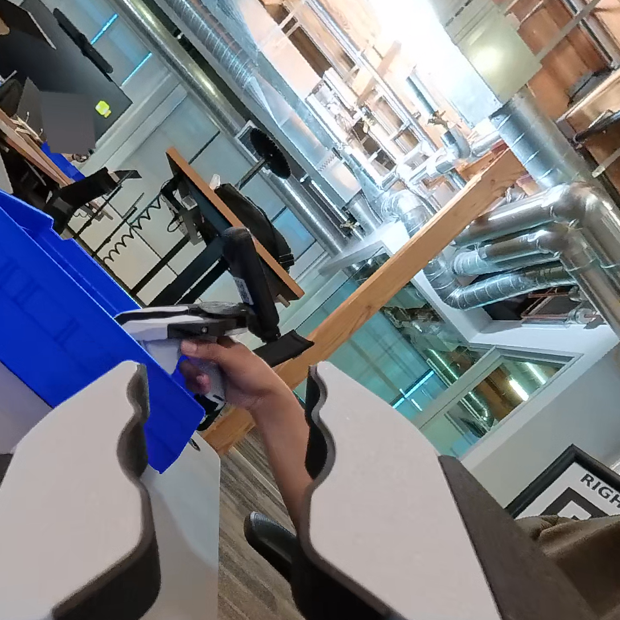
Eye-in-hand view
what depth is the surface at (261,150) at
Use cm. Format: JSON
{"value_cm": 346.7}

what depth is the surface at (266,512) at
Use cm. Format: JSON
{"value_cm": 354.2}

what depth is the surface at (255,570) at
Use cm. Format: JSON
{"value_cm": 236.8}

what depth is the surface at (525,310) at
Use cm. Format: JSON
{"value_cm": 443.8}

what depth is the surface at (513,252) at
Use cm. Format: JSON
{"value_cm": 324.9}

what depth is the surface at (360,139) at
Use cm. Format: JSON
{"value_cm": 510.8}

